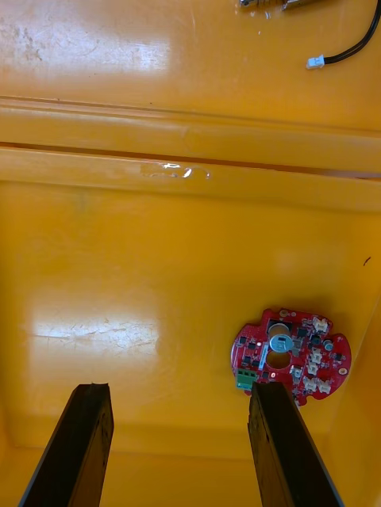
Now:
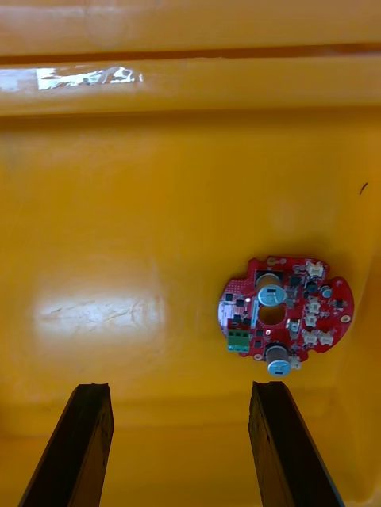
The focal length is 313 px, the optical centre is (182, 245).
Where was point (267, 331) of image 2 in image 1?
[273, 374]
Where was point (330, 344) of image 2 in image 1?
[327, 392]
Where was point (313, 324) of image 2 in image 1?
[314, 372]
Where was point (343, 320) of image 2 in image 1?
[340, 372]
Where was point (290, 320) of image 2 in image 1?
[294, 366]
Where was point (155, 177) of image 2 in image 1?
[196, 232]
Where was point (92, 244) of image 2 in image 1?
[133, 280]
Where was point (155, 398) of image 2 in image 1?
[162, 425]
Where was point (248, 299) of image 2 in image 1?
[259, 344]
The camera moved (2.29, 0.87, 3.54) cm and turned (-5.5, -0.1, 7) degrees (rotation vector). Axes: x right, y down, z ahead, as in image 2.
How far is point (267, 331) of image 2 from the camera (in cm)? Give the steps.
Same point in image 1: (273, 374)
Lens distortion: small
With the camera's turn undone = (273, 374) rotated by (5.5, 0.1, -7) degrees = (283, 329)
Disparity in x = 283 - 267 = 16 px
Pixels from centre = 283 - 182 = 101 px
Depth = (focal length · move right - pixels from centre · move ahead) / disparity = (313 · 2.29 - 101 · 3.54) / 16 = (716.77 - 357.54) / 16 = 359.23 / 16 = 22.5 cm
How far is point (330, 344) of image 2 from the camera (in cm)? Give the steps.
Same point in image 1: (327, 392)
Lens distortion: small
With the camera's turn undone = (327, 392) rotated by (5.5, 0.1, -7) degrees = (337, 339)
Disparity in x = 337 - 330 = 7 px, too small to triangulate
Estimated depth ≈ 21.5 cm
